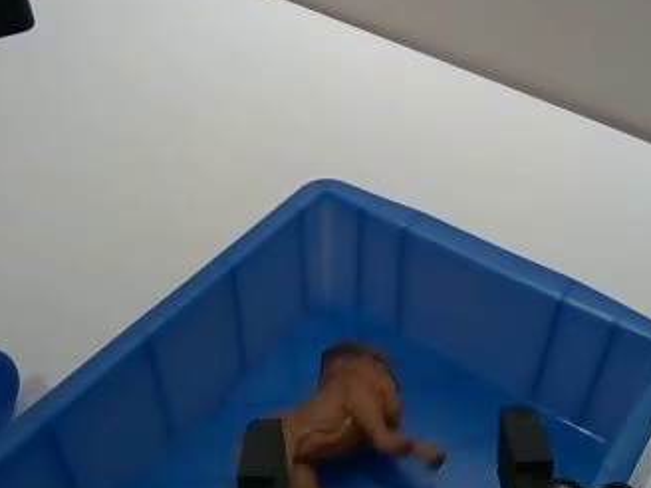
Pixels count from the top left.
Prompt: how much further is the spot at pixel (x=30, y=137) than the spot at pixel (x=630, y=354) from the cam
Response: Along the optical axis, the spot at pixel (x=30, y=137) is offset behind the spot at pixel (x=630, y=354) by 215 millimetres.

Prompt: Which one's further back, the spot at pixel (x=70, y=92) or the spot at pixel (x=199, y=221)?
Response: Of the spot at pixel (x=70, y=92) and the spot at pixel (x=199, y=221), the one farther from the camera is the spot at pixel (x=70, y=92).

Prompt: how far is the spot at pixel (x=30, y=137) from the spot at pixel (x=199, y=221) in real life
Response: The direct distance between the spot at pixel (x=199, y=221) and the spot at pixel (x=30, y=137) works out to 143 millimetres.

